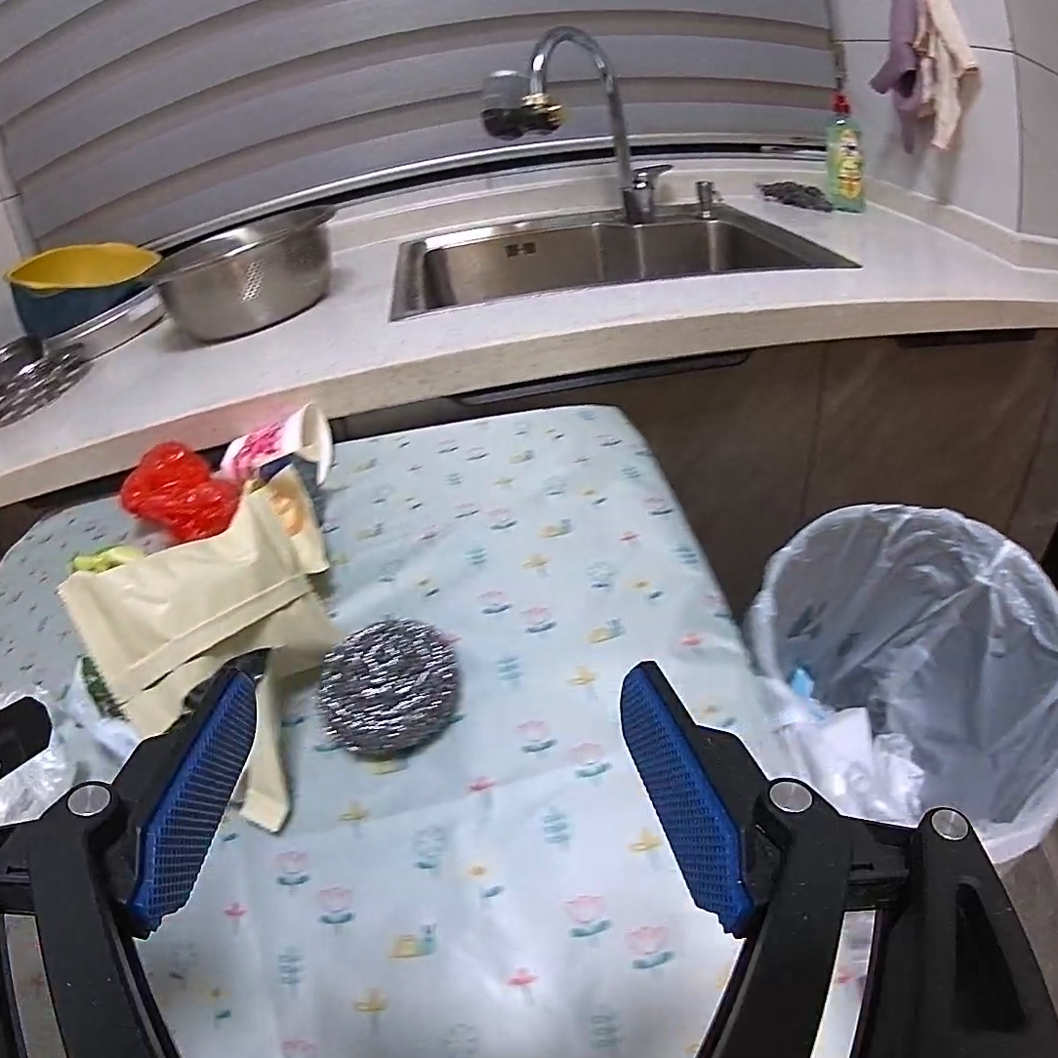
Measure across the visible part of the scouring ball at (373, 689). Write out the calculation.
Actual size ~ 7.2 cm
Endpoints: (317, 689), (461, 689)
Apparent size = 461 - 317 = 144 px
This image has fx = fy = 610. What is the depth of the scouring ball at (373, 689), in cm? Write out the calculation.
Depth = focal length * actual size / apparent size = 610 * 7.2 / 144 = 30.5 cm
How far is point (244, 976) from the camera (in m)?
0.205
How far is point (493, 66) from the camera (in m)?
0.823
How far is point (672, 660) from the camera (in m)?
0.298
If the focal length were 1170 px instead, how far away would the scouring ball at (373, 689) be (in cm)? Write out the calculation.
Depth = focal length * actual size / apparent size = 1170 * 7.2 / 144 = 58.5 cm
